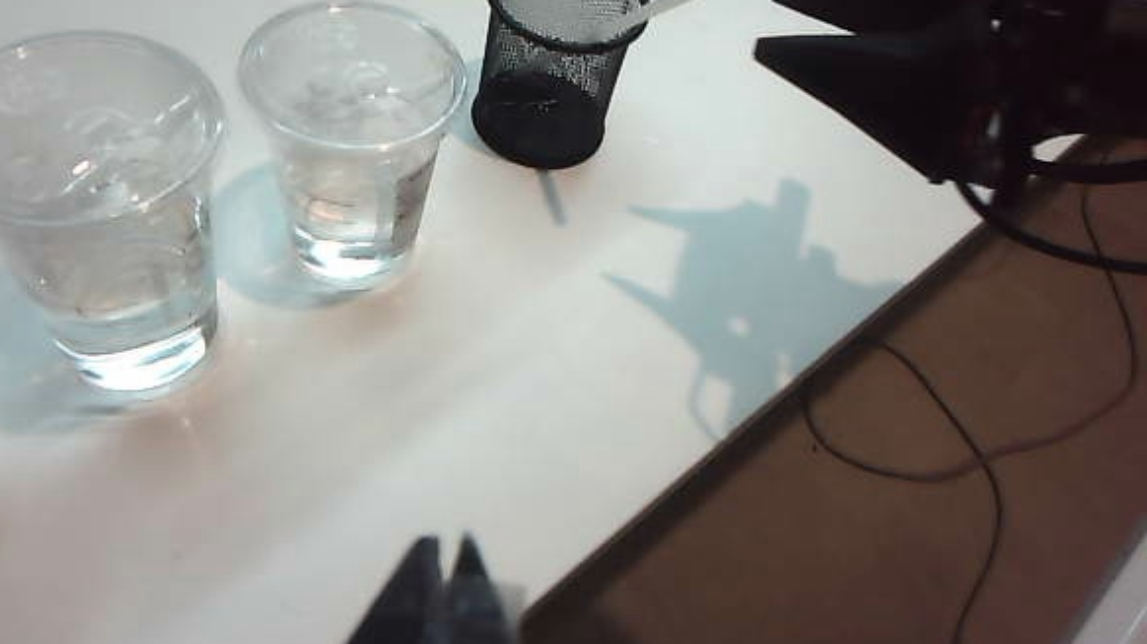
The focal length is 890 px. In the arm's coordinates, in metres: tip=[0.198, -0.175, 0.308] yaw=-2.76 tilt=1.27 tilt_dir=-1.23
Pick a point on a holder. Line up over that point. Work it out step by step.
Holder: at (548, 67)
Going straight down, the gripper lands: below the picture
Error right in the picture: about 0.038 m
Error up in the picture: about 0.346 m
Picture right, in the arm's axes = (cos(yaw), sin(yaw)) = (cos(-2.76), sin(-2.76)) = (-0.928, -0.372)
Picture up, in the arm's axes = (-sin(yaw), cos(yaw)) = (0.372, -0.928)
Move = error right * picture right + error up * picture up = 0.038 * (-0.928, -0.372) + 0.346 * (0.372, -0.928) = (0.093, -0.335) m
Goal = tip + move = (0.198, -0.175) + (0.093, -0.335) = (0.291, -0.510) m
Length of the move = sqrt(0.093^2 + (-0.335)^2) = 0.348 m
Lined up already (within 0.02 m)? 0.348 >= 0.02, so no
